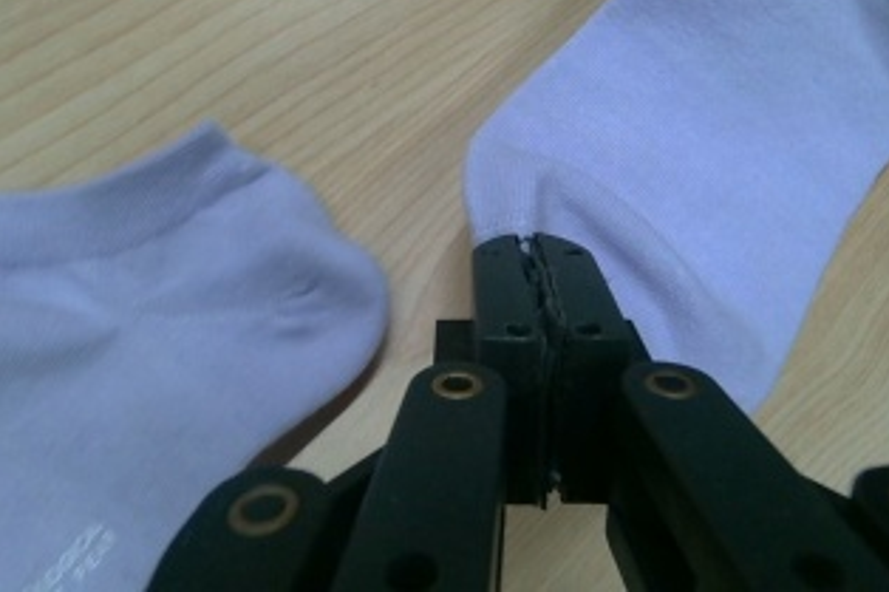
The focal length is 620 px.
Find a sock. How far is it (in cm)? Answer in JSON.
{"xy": [692, 143], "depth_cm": 16.3}
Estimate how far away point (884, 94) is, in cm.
17.5
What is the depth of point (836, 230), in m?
0.163
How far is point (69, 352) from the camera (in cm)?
12.9
